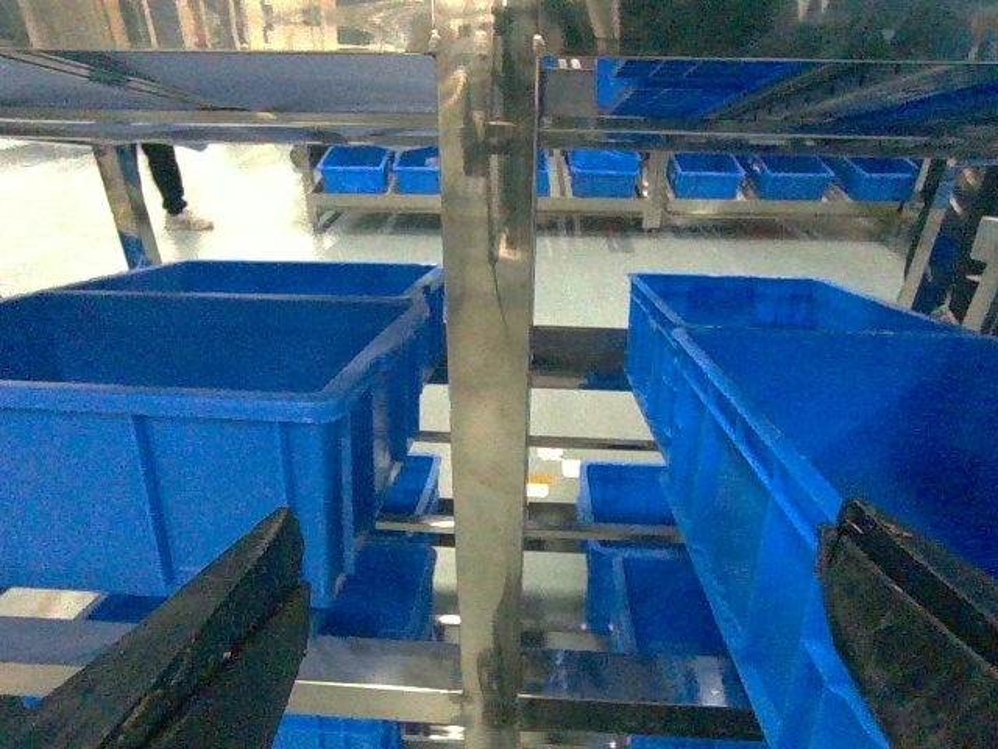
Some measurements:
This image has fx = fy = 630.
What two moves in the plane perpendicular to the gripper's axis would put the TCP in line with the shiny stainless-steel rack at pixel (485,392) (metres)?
0.021 meters to the left and 0.083 meters down
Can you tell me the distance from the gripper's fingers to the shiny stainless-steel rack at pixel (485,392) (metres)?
0.200 meters
